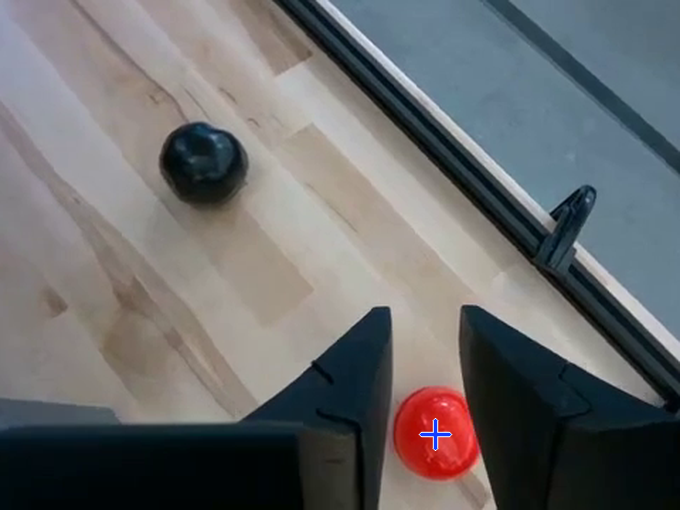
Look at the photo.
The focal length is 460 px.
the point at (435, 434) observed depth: 270 mm
